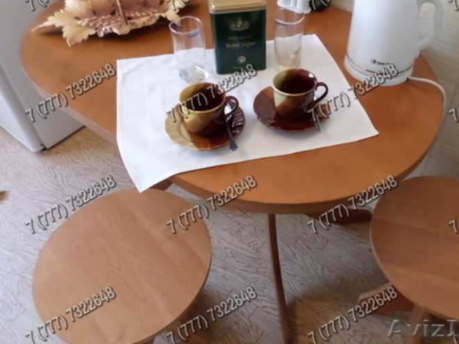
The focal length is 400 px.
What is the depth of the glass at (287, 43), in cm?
87.4
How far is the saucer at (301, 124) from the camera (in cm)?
77.5
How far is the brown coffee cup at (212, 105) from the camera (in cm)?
72.2
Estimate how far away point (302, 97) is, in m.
0.723
